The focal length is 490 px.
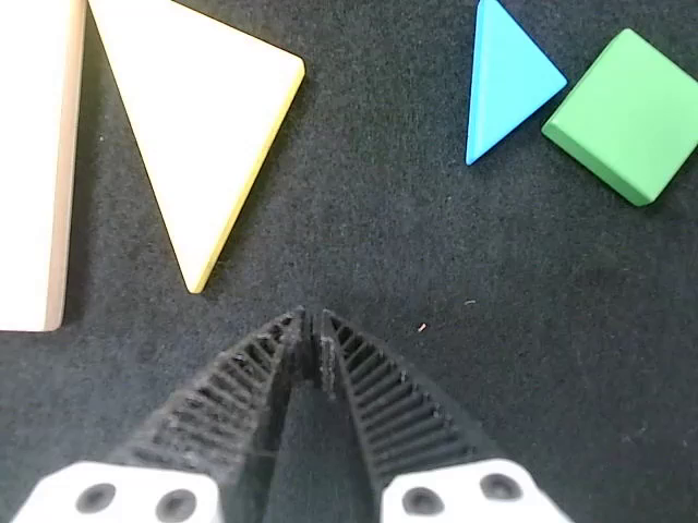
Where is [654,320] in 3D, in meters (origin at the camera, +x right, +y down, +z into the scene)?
(0.088, 0.019, 0.141)

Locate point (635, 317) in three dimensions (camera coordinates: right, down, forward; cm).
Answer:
(8.3, 1.8, 14.1)

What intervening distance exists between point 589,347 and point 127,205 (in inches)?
5.38

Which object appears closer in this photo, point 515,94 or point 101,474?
point 101,474

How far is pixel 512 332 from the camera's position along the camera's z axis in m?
0.14

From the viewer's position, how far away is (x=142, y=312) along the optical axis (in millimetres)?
139

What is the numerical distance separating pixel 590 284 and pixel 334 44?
101mm

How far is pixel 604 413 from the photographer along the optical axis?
14.0 centimetres

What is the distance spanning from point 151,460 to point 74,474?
1.1 centimetres

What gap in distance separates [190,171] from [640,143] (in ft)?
0.40

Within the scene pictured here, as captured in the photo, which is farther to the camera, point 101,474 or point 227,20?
point 227,20

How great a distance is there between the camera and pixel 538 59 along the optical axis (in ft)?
0.45

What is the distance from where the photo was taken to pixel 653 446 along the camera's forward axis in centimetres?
14.0

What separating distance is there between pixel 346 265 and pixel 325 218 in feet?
0.05

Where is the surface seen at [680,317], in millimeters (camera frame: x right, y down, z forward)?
(96, 18, 141)

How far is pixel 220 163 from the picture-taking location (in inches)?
5.35

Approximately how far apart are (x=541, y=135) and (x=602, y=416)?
8.1 centimetres

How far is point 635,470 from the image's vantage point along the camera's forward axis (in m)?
0.14

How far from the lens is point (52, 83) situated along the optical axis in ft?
0.46

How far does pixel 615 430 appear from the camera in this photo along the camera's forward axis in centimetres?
14.0
